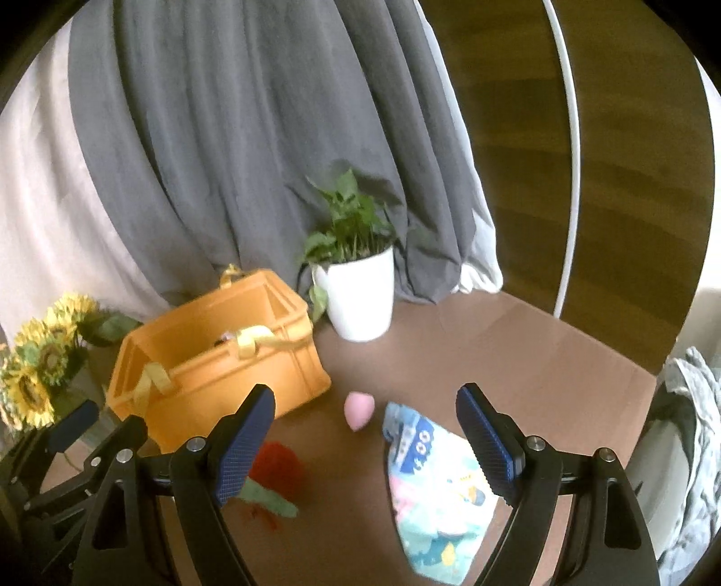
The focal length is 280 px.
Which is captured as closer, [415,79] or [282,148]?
[415,79]

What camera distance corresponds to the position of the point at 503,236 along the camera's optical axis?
491mm

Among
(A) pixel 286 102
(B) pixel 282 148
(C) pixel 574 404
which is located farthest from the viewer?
(B) pixel 282 148

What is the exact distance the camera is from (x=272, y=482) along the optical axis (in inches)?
9.01

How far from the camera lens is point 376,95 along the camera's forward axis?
365 millimetres

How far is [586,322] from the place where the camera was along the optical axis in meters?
0.384

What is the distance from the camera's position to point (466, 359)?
404 mm

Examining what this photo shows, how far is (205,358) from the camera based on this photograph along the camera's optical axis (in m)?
0.263

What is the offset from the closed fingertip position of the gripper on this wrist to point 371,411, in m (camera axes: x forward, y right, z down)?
(0.202, 0.008, 0.089)

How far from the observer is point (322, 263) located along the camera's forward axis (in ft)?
1.297

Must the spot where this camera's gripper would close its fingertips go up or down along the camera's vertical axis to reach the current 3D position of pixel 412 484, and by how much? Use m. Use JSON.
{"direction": "down", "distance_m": 0.134}

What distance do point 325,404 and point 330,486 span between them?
126 mm

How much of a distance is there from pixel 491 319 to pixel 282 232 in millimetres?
406

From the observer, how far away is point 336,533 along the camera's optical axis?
21.5 cm

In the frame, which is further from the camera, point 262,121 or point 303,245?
point 303,245

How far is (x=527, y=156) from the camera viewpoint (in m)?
0.363

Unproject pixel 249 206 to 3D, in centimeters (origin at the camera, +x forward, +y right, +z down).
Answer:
(39.2, -18.3, -16.5)

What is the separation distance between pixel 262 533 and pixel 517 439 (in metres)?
0.295

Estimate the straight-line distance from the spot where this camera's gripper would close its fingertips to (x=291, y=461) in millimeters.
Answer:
193

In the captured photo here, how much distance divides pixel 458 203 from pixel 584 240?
9.30 inches

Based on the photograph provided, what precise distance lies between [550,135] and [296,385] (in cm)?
55.1

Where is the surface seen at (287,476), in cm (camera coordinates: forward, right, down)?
(24.1, -7.9, 17.0)

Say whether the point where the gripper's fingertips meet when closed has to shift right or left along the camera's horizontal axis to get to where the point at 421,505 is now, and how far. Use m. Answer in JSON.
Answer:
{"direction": "right", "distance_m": 0.053}

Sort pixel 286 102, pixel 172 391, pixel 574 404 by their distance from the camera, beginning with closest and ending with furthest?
pixel 172 391 < pixel 574 404 < pixel 286 102

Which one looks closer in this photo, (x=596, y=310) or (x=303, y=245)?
(x=596, y=310)

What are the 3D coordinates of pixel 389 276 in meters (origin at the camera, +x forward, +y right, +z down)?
(0.437, 0.038, -0.053)

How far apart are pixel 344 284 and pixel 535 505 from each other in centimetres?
37.7
